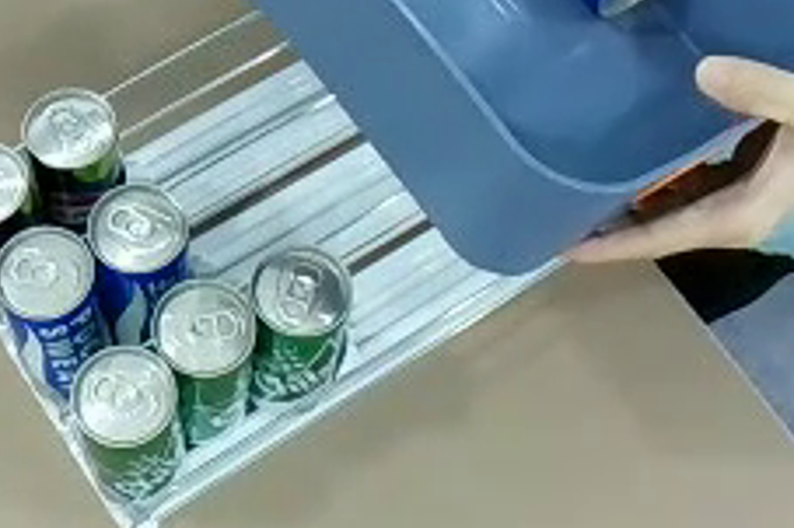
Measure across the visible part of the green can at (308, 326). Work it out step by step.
Physical size ≈ 4.5 cm
Endpoints: (257, 326), (348, 326)
Apparent size = 348 − 257 = 91 px
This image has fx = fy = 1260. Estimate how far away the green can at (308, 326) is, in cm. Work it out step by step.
Distance from the camera = focal length × physical size ÷ apparent size = 1260 × 4.5 ÷ 91 = 62.3 cm
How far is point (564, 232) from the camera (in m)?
0.50
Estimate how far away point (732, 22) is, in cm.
55.5
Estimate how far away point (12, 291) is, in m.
0.63
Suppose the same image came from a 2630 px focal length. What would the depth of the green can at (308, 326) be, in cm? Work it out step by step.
Distance from the camera = focal length × physical size ÷ apparent size = 2630 × 4.5 ÷ 91 = 130.1 cm
